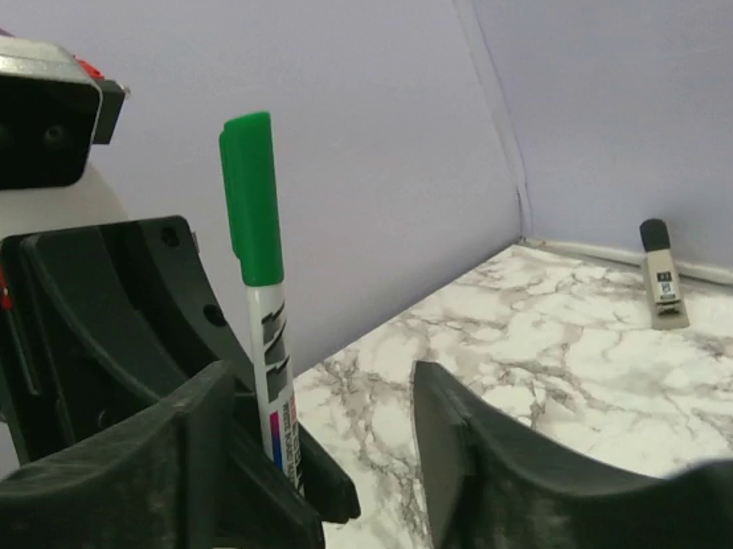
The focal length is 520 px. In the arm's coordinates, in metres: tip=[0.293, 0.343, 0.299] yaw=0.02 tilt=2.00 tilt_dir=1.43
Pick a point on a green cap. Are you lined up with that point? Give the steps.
Green cap: at (246, 135)
Going straight down, the gripper lands at: (323, 370)
Gap right in the picture ≈ 0.005 m (measured parallel to the ground, though from here the point appears left of the landing spot)
Gap up in the picture ≈ 0.000 m
Picture right, in the arm's axes = (cos(yaw), sin(yaw)) = (cos(0.02), sin(0.02)) = (1.000, 0.020)
Picture up, in the arm's axes = (-sin(yaw), cos(yaw)) = (-0.020, 1.000)
Move = gap right × picture right + gap up × picture up = 0.005 × (1.000, 0.020) + 0.000 × (-0.020, 1.000) = (0.005, 0.000) m
New position = tip + move = (0.293, 0.343) + (0.005, 0.000) = (0.298, 0.343) m
Distance to move = √(0.005² + 0.000²) = 0.005 m
Lined up (within 0.02 m)? 0.005 < 0.02, so yes
